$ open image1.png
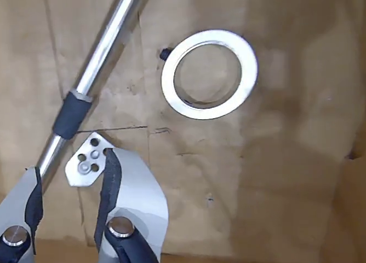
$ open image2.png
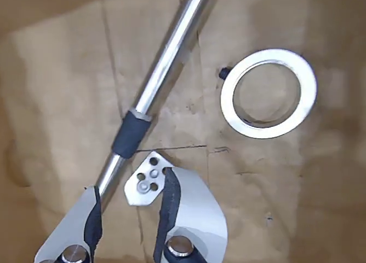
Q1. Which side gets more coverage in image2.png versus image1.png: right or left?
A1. left

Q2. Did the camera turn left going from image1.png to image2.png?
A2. yes

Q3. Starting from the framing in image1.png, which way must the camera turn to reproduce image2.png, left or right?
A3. left

